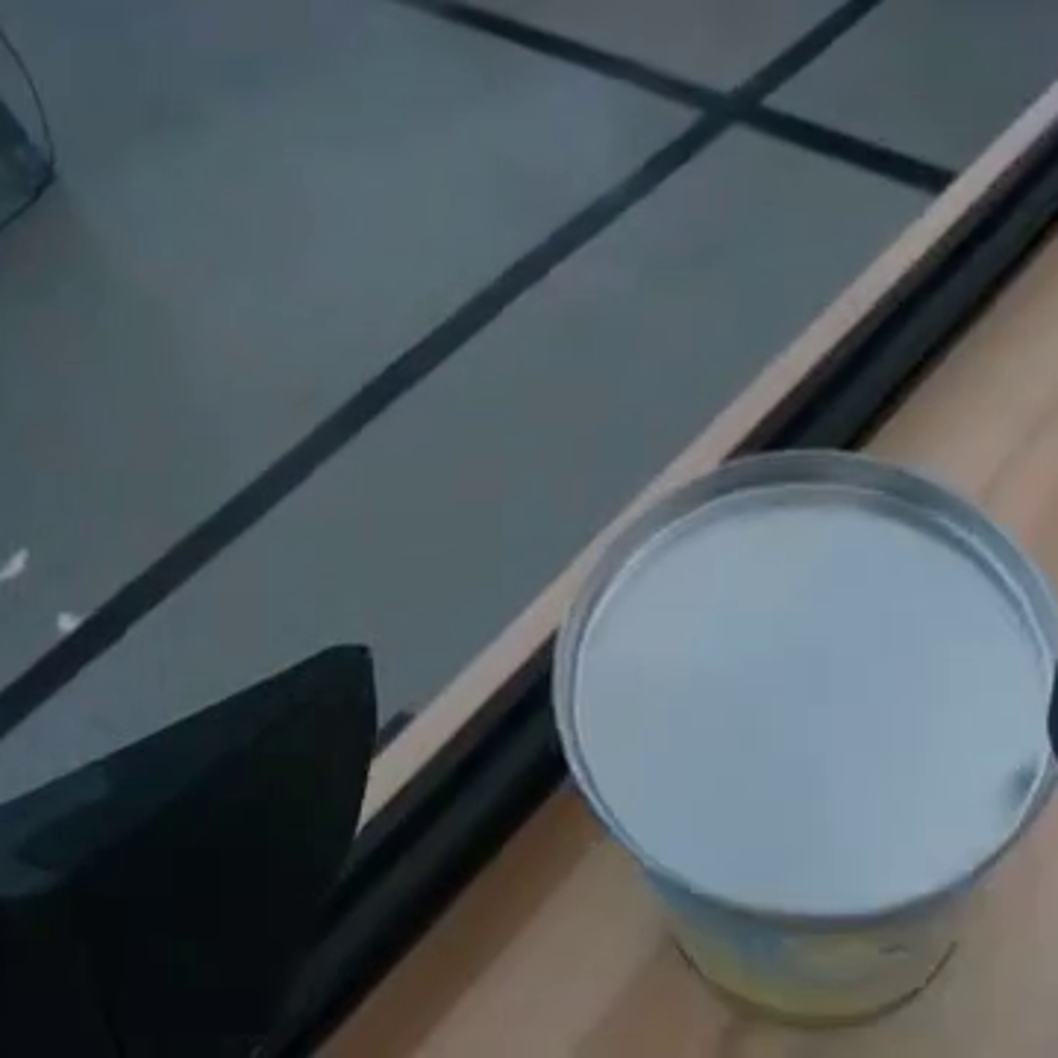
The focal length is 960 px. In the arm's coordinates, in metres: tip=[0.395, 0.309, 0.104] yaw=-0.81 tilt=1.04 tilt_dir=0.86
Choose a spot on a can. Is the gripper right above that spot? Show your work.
Can: pixel (809, 648)
Going straight down, the gripper lands at: (745, 742)
Error right in the image ≈ 0.009 m
Error up in the image ≈ 0.012 m
Image right, in the arm's axes = (cos(yaw), sin(yaw)) = (cos(-0.81), sin(-0.81)) = (0.689, -0.724)
Image up, in the arm's axes = (-sin(yaw), cos(yaw)) = (0.724, 0.689)
Move = error right × image right + error up × image up = 0.009 × (0.689, -0.724) + 0.012 × (0.724, 0.689) = (0.015, 0.002) m
New position = tip + move = (0.395, 0.309) + (0.015, 0.002) = (0.410, 0.311) m
Length of the move = √(0.015² + 0.002²) = 0.015 m
Lined up (within 0.02 m)? 0.015 < 0.02, so yes
